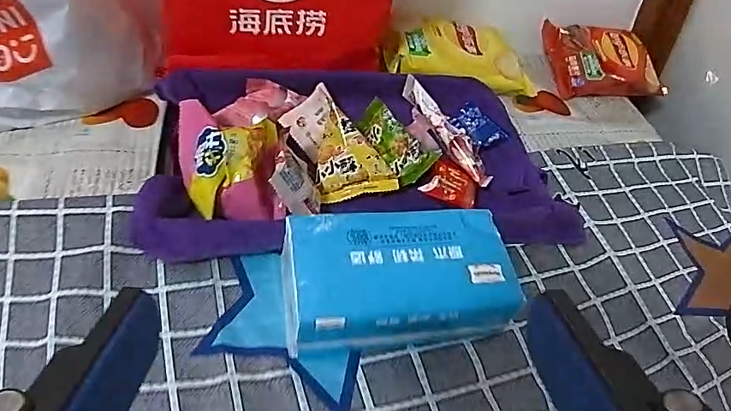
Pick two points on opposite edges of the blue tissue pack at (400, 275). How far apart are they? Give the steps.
Physical size ≈ 9.2 cm
Edges: (395, 212), (407, 343)
Apparent size = √((407 - 395)² + (343 - 212)²) = 132 px
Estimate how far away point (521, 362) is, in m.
0.353
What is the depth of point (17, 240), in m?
0.363
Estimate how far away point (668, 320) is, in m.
0.383
